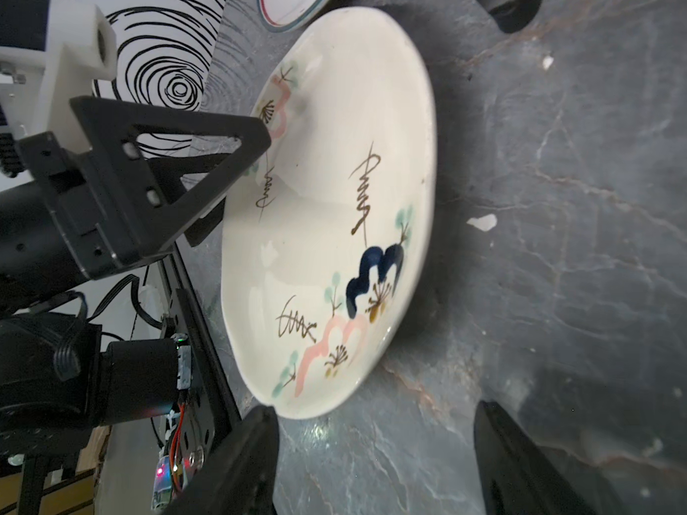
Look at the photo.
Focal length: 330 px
Fingertips: closer than 26 centimeters to the cream flowered plate at x=327, y=223?
Answer: yes
